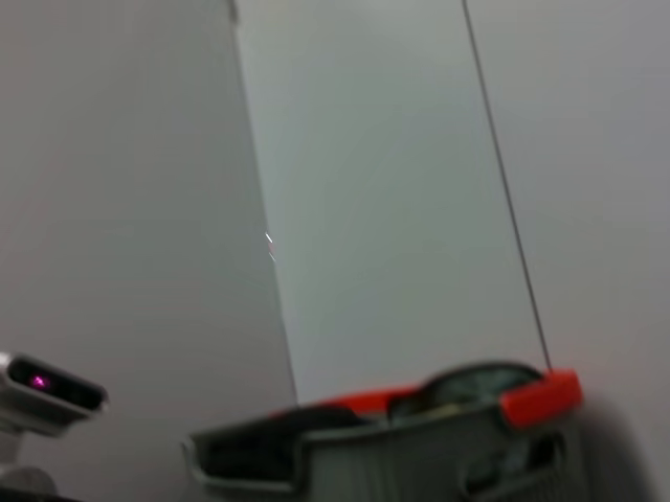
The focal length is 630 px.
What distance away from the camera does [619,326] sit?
0.592 metres

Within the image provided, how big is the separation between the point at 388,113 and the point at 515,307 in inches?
11.18

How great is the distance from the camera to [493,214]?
677 millimetres

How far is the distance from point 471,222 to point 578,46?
20.2cm

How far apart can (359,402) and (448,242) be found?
9.35 inches

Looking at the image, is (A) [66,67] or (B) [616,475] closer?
(B) [616,475]

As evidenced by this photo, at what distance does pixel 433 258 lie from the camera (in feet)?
2.406

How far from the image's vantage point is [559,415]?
56.7cm

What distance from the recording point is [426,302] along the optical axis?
74.3cm

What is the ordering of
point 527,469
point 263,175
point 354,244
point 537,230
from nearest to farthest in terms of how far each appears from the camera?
point 527,469
point 537,230
point 354,244
point 263,175

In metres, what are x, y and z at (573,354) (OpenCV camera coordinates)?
(0.226, 0.099, 0.624)

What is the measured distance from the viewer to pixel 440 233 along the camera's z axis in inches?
28.59

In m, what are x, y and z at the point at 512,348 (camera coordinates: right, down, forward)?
(0.179, 0.101, 0.667)

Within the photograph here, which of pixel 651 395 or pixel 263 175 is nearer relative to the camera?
pixel 651 395

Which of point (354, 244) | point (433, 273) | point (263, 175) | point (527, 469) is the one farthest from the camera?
point (263, 175)

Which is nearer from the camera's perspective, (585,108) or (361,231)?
(585,108)

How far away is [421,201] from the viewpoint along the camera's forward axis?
744 millimetres

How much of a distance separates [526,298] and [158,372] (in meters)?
0.457

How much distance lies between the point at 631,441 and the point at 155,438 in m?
0.532

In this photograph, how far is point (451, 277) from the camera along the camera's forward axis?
718 millimetres

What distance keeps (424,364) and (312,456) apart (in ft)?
1.042

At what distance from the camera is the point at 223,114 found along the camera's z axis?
0.947 metres

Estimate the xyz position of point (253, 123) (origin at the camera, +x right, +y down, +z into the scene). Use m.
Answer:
(-0.135, -0.197, 0.970)
